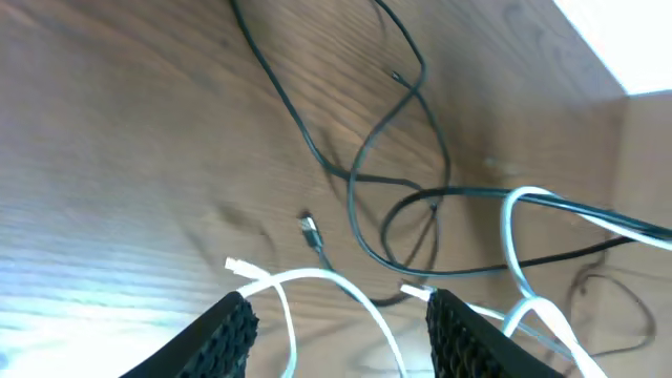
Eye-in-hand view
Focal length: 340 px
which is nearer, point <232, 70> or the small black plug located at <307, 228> That's point <232, 70>.
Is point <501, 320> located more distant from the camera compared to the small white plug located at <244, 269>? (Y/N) Y
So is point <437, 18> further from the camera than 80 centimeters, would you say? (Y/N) N
